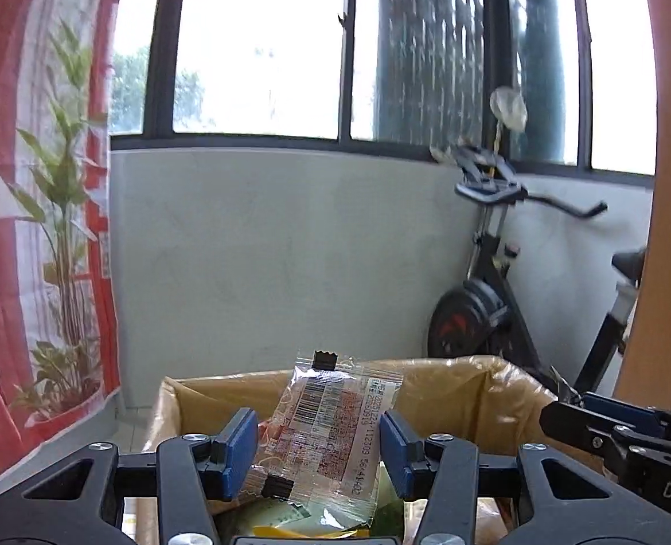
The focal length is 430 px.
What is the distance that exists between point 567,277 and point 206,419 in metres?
1.408

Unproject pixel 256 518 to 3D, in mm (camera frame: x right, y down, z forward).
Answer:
(-45, 142, 216)

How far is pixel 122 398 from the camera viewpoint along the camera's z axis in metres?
1.329

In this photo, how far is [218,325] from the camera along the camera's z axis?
5.099 ft

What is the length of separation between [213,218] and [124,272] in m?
0.383

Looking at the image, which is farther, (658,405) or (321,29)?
(321,29)

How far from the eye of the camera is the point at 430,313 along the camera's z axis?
1.811 m

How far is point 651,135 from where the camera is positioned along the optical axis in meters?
1.088

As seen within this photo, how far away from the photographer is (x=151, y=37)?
139.6cm

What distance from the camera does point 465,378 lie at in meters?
0.360

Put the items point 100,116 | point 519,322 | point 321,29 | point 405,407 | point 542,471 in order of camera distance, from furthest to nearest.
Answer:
point 321,29
point 519,322
point 100,116
point 405,407
point 542,471

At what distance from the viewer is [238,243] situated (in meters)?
1.525

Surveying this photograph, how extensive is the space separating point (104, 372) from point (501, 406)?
1.222 meters

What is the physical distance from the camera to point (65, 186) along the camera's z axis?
984 millimetres

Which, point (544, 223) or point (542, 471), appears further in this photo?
point (544, 223)

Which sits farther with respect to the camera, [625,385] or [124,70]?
[124,70]

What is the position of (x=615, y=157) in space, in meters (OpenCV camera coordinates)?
(1.018, -0.443, 1.279)

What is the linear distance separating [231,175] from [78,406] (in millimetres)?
934

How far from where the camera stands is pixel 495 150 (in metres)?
1.783

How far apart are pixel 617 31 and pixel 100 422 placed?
7.572ft

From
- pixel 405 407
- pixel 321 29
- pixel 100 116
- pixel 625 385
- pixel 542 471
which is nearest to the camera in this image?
pixel 542 471

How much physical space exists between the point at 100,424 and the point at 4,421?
459 mm

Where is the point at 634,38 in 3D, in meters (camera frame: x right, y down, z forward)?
(1.068, -0.870, 1.081)
